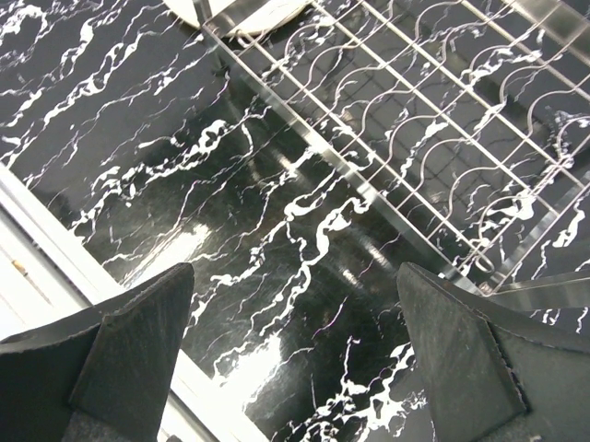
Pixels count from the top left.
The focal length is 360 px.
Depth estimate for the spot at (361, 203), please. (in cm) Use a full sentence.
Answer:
The camera is separated from the spot at (361, 203) by 38.6cm.
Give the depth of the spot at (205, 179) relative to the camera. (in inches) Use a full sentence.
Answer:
The z-distance from the camera to the spot at (205, 179) is 15.5in.
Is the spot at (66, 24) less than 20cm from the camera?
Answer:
No.
